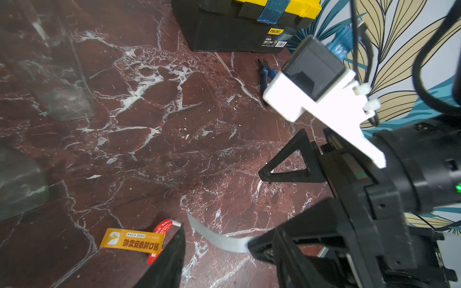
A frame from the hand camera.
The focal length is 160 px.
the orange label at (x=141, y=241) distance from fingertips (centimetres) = 17.5
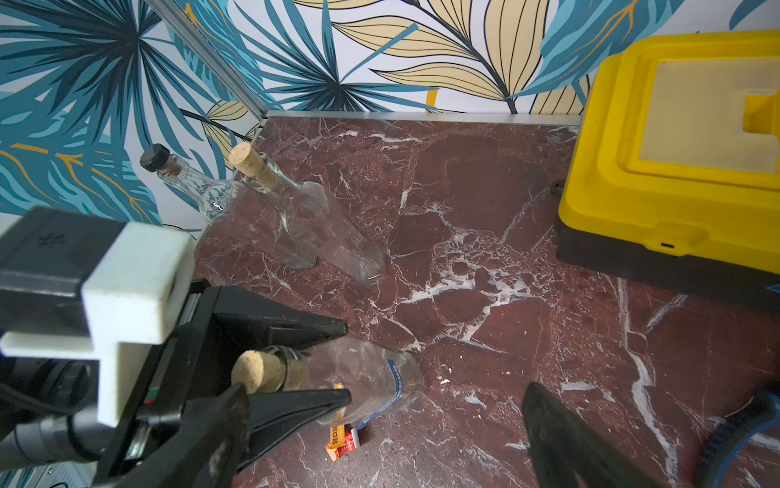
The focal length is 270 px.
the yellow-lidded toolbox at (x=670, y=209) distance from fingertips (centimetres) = 24.3
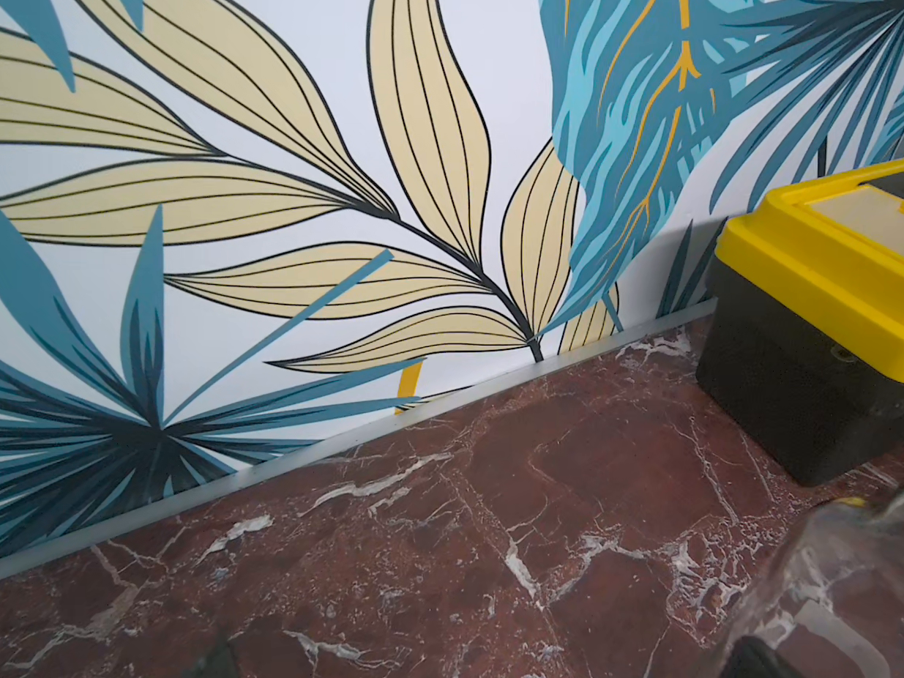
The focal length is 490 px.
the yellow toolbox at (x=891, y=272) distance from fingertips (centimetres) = 34.4
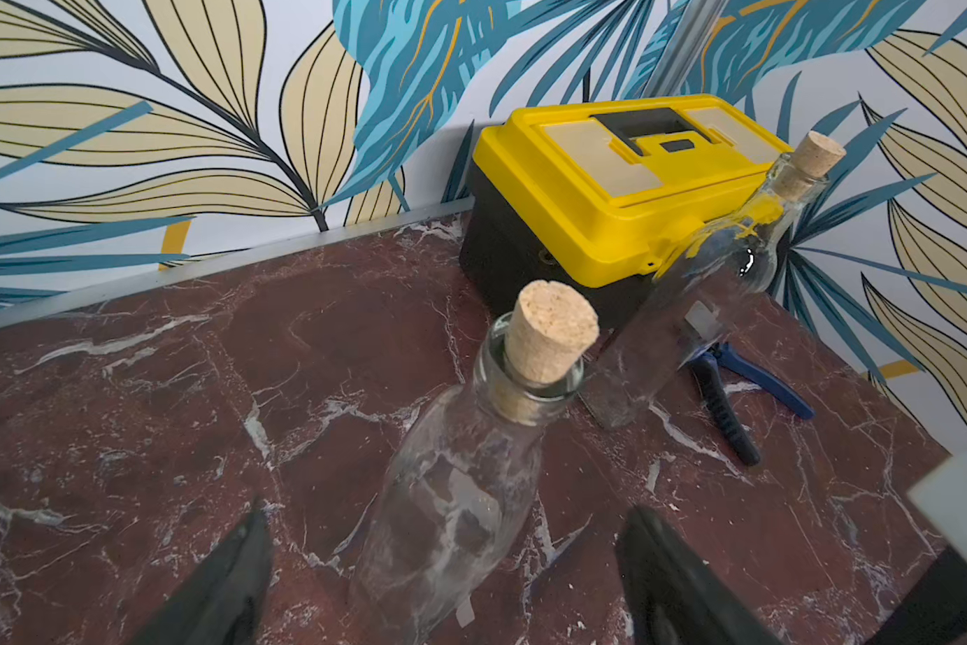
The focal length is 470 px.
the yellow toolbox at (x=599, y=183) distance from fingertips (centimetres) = 32.1
